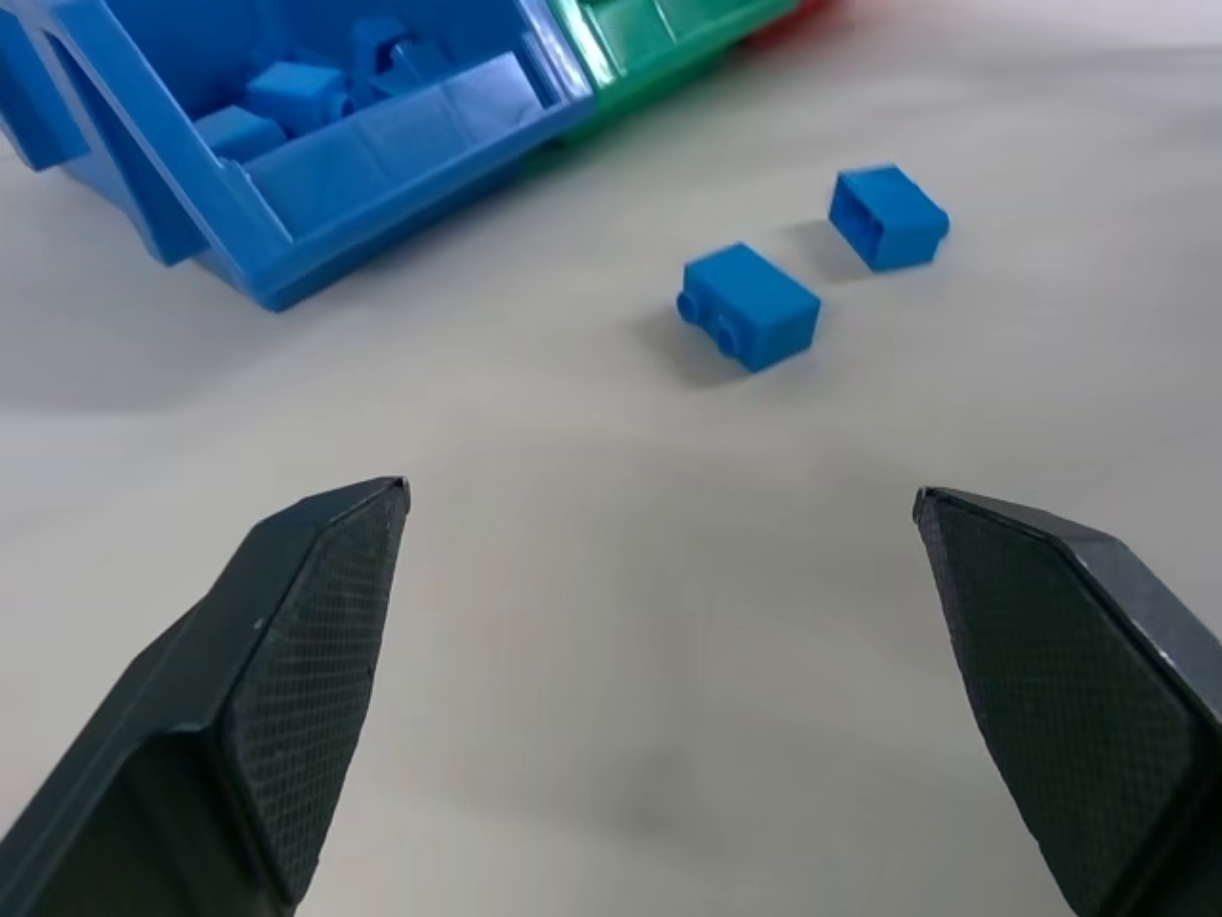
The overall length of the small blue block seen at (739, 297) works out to 4 centimetres.
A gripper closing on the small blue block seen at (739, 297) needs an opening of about 3 centimetres.
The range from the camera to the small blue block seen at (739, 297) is 19 centimetres.
